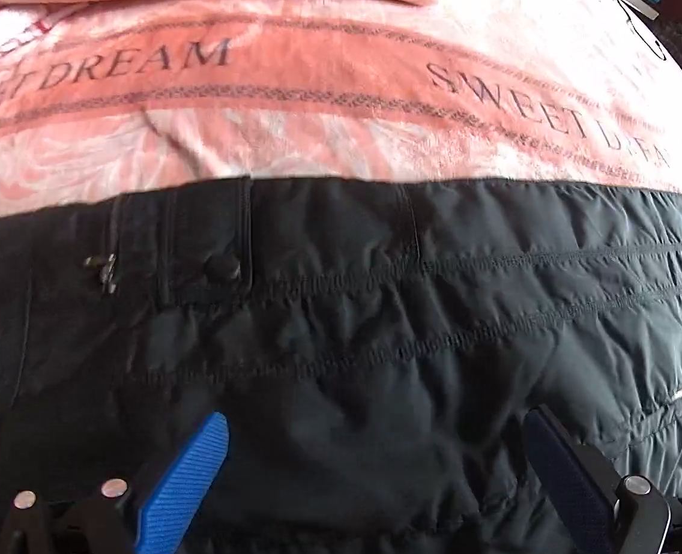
(1) What's the depth of the surface at (409, 211) in this frame?
(a) 10.0 cm (b) 47.2 cm (c) 102.7 cm (d) 21.7 cm
Solution: (d) 21.7 cm
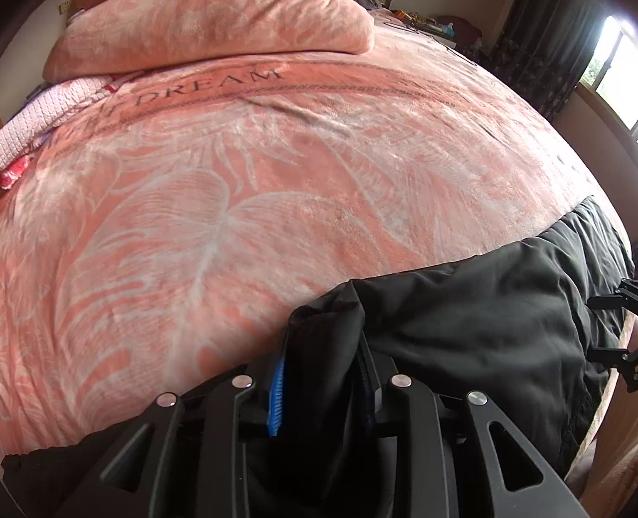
(2) What's the depth of the surface at (271, 297) in this frame?
(a) 13.8 cm (b) 6.6 cm (c) 3.1 cm
Solution: (a) 13.8 cm
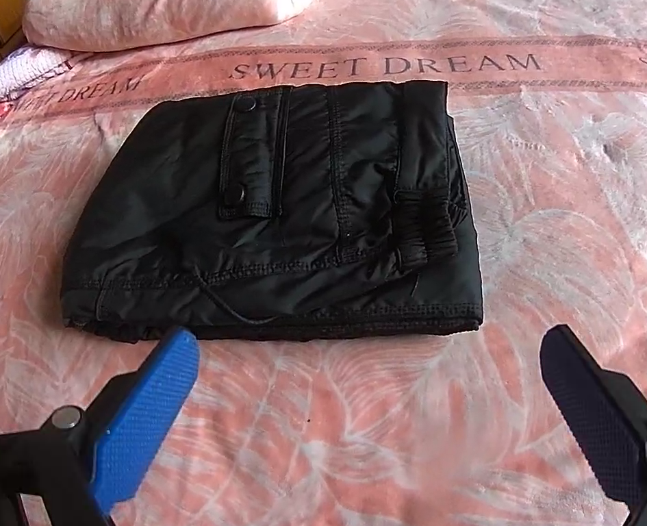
(3) What's the depth of the surface at (81, 433) in this frame?
(a) 3.6 cm (b) 7.2 cm
Solution: (b) 7.2 cm
